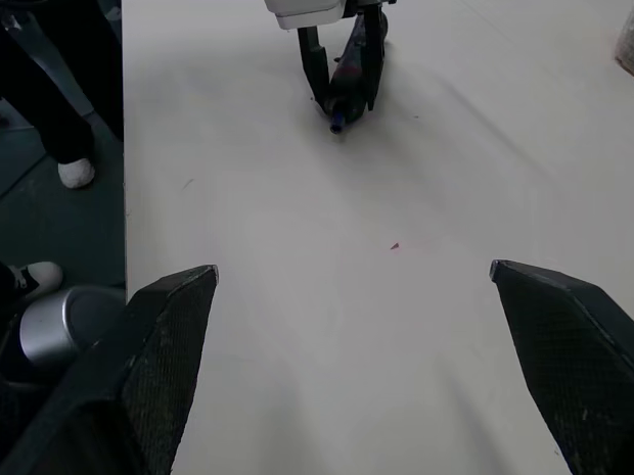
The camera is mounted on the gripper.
- The spot at (604, 310) vs the spot at (540, 185): is the first one farther from the camera?
a: Yes
b: No
- b
- Can you measure the spot at (341, 77) to the spot at (510, 140)?
a: 82 mm
b: 143 mm
- b
- Distance from camera: which is greater, the spot at (510, 140) or the spot at (622, 405)?
a: the spot at (510, 140)
b: the spot at (622, 405)
- a
- From the viewpoint of this shot, is the spot at (341, 77) under 600 mm away?
a: Yes
b: No
- a
- Give the depth of the spot at (93, 309) relative to the camera.
a: 253 mm
b: 165 mm
c: 388 mm
d: 595 mm
- c
- From where this photo was taken, how far away is the spot at (556, 179)?
a: 290 mm
b: 629 mm
- a
